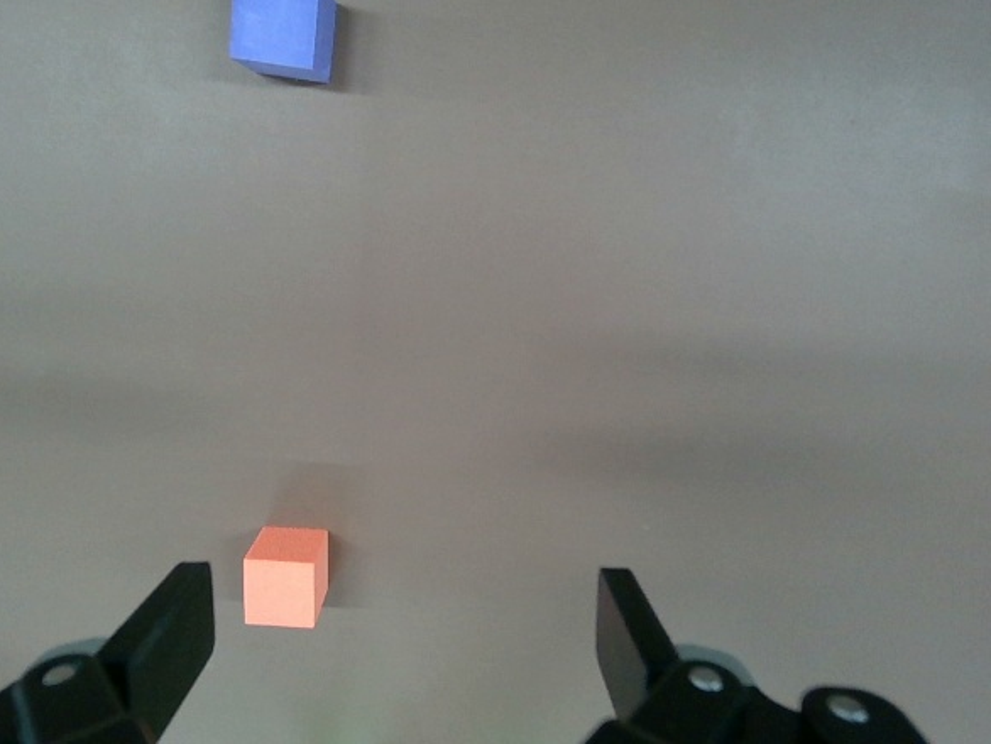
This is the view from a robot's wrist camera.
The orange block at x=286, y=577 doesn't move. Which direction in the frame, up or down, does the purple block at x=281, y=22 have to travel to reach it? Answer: Down
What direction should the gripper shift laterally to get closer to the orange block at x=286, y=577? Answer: Left
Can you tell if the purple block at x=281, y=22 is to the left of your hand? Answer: Yes
